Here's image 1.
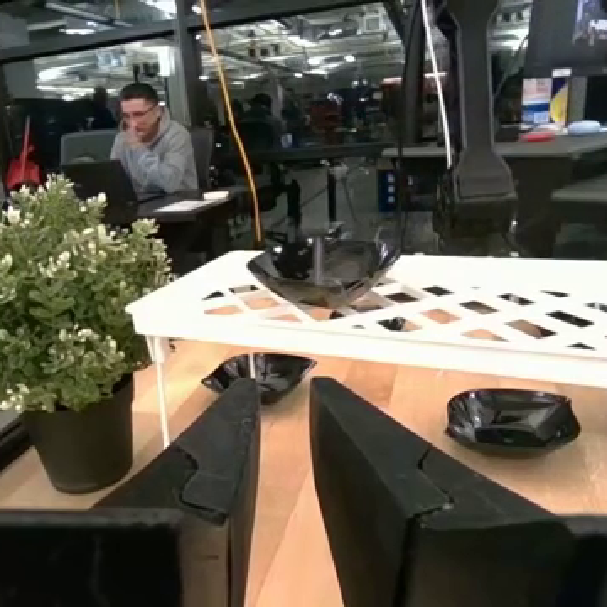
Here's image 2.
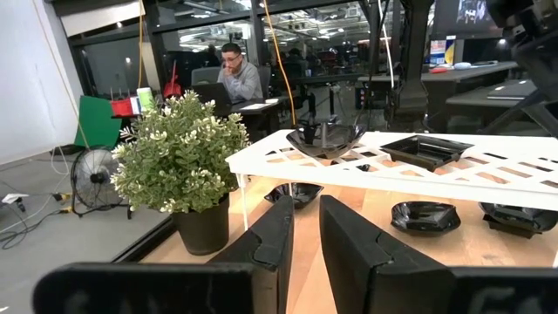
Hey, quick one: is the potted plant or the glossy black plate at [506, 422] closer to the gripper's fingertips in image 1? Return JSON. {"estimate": "potted plant"}
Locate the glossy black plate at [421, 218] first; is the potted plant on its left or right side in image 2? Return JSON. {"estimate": "left"}
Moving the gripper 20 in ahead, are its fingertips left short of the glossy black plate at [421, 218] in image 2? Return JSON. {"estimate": false}
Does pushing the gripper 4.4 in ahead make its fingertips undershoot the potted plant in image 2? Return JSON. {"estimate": true}
